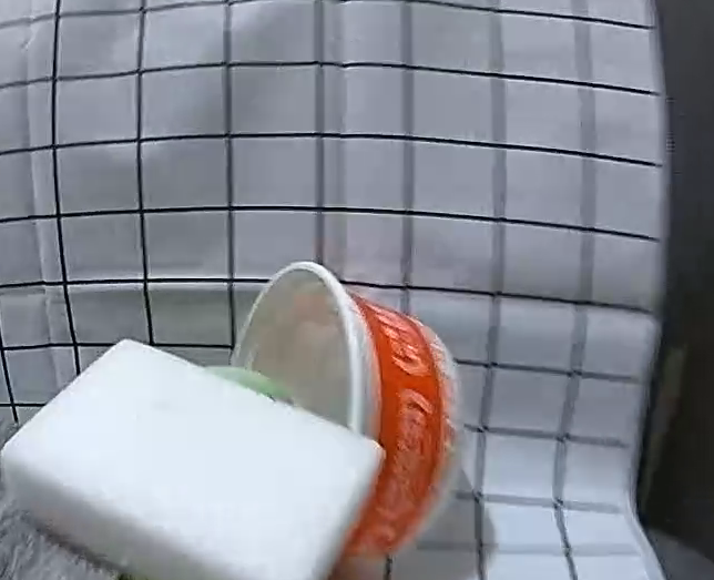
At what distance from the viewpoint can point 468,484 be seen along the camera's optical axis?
37.4 centimetres

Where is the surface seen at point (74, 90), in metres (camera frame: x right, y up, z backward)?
(-0.146, 0.117, -0.344)

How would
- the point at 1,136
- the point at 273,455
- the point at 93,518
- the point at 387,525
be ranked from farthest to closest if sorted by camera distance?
the point at 1,136 > the point at 387,525 > the point at 273,455 > the point at 93,518

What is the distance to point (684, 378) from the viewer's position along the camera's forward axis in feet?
1.766

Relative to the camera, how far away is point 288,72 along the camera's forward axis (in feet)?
1.149

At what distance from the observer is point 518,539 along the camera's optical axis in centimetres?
33.5

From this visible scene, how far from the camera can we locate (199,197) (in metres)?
0.357

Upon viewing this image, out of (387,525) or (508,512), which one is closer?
(387,525)

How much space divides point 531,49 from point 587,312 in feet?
0.466

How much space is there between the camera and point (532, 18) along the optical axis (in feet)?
1.135

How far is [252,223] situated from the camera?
0.361 metres

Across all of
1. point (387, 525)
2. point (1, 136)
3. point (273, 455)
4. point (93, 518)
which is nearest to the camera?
point (93, 518)

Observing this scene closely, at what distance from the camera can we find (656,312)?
35.0cm

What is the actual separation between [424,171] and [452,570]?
0.200 meters

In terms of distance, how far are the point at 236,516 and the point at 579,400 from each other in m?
0.244

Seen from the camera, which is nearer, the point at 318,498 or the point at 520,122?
the point at 318,498

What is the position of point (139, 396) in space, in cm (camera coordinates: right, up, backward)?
(-7.0, -3.3, -21.1)

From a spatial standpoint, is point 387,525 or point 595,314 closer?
point 387,525

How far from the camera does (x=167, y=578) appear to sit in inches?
6.94

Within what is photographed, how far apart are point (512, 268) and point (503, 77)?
103 millimetres

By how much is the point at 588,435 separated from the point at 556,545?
68 mm

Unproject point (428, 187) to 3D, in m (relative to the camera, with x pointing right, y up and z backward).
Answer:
(0.038, 0.054, -0.354)
